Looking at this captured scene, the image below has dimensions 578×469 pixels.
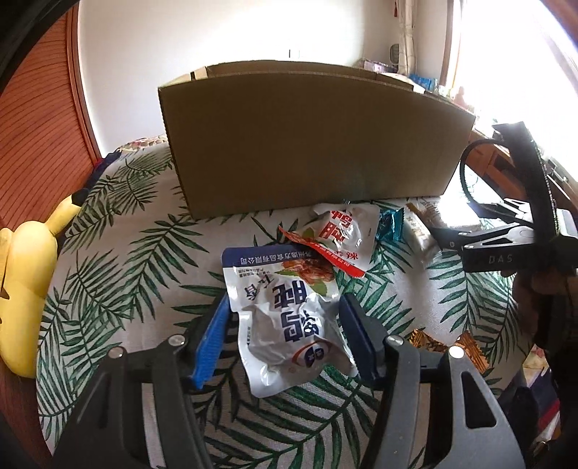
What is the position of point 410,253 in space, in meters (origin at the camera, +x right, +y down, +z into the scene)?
(0.109, 0.013, 0.176)

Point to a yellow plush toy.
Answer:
(25, 274)

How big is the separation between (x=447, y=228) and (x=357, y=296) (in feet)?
0.335

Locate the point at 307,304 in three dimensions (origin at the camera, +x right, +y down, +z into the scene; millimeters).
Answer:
(10, 33, 108)

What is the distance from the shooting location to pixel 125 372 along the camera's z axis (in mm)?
51

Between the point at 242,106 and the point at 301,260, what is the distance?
0.351 ft

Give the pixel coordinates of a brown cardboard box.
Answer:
(307, 140)

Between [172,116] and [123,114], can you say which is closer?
[172,116]

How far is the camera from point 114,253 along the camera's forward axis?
162 mm

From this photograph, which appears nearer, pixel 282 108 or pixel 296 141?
pixel 282 108

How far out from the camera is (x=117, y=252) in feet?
0.533

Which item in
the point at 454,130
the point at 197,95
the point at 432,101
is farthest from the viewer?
the point at 454,130

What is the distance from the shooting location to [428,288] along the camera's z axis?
0.152m

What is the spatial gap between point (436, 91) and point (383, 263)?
6.260 feet

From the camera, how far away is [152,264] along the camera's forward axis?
0.157 m

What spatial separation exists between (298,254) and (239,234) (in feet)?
0.216

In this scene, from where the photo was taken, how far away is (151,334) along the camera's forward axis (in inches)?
4.68

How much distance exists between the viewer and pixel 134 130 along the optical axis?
1454 millimetres

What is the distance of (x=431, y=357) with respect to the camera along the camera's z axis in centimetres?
6.3
